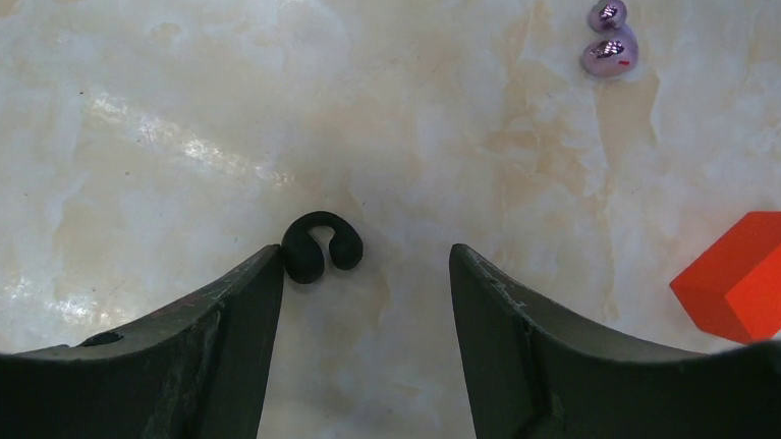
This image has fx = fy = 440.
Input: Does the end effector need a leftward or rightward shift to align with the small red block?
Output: Right
